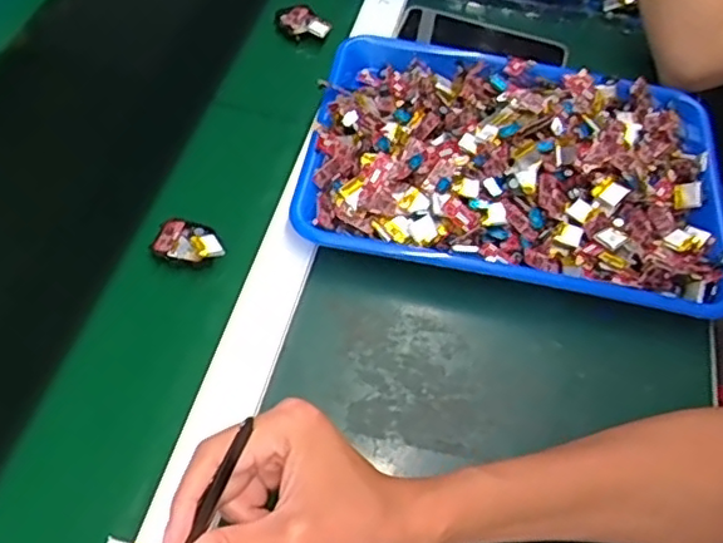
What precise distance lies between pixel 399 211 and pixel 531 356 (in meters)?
0.141

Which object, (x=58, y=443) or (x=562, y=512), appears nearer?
(x=562, y=512)

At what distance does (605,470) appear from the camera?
1.273 ft

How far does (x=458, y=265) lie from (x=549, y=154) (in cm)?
12.6

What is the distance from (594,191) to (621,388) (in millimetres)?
154

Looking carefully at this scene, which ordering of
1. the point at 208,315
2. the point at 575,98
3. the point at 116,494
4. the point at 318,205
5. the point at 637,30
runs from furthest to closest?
the point at 637,30, the point at 575,98, the point at 318,205, the point at 208,315, the point at 116,494

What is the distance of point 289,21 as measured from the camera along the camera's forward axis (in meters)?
0.702

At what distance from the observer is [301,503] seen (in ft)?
1.127

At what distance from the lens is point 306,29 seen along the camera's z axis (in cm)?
69.0

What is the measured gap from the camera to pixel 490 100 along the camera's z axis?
0.617 metres

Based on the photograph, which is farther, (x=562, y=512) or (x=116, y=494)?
(x=116, y=494)

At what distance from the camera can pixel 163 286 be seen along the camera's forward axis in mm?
526

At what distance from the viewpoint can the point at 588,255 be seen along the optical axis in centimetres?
53.1

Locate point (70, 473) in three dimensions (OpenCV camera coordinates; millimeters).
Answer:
(-184, 128, 447)

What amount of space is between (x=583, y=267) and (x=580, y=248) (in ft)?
0.062

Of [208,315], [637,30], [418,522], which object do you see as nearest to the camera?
[418,522]

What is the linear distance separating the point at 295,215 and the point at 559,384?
0.222m

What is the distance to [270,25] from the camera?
72.3cm

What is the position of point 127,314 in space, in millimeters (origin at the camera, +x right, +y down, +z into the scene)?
(-171, 31, 520)

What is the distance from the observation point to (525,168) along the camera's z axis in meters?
0.558

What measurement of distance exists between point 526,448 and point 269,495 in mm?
184

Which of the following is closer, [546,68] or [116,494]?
[116,494]

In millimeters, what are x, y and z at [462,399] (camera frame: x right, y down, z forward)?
(67, 86, 481)
